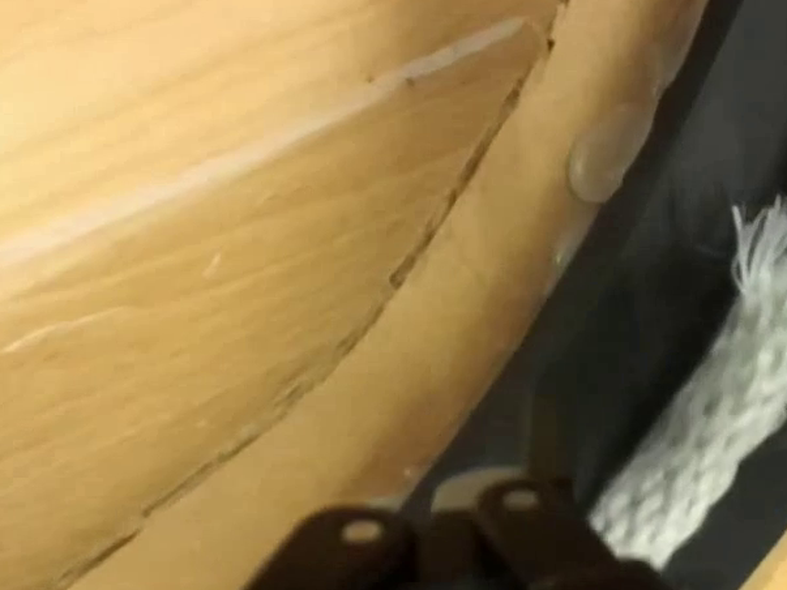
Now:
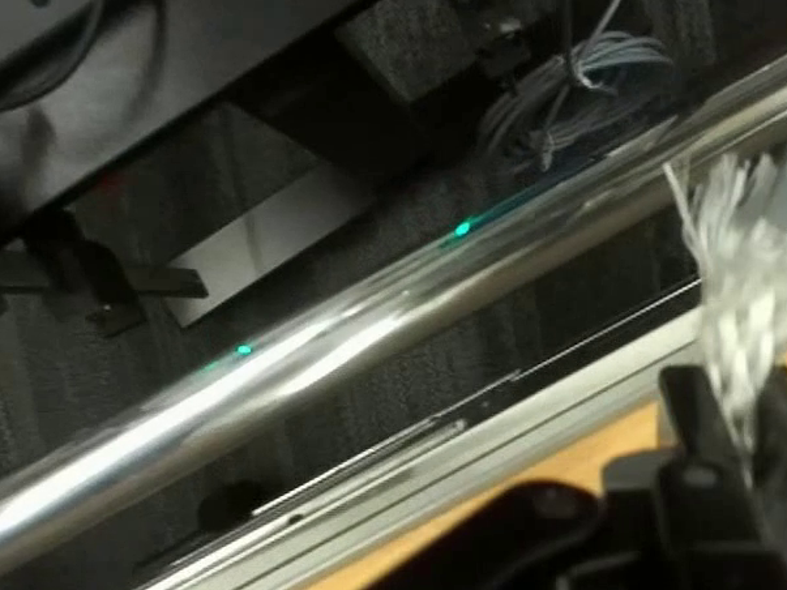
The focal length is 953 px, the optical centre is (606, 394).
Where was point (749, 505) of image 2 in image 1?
on the gripper
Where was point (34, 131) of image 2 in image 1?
out of view
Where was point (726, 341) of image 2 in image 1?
moved
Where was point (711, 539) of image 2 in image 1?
on the gripper
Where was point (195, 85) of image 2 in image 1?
out of view
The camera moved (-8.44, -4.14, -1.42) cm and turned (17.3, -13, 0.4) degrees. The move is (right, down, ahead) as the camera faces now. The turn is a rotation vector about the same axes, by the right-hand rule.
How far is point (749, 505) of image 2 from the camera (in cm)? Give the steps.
In image 1: it moves with the camera, so can't triangulate
Depth by eye ≈ 12.4 cm
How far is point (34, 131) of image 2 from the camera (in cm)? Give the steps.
In image 1: out of view, so can't triangulate
Depth by eye ≈ 38.1 cm
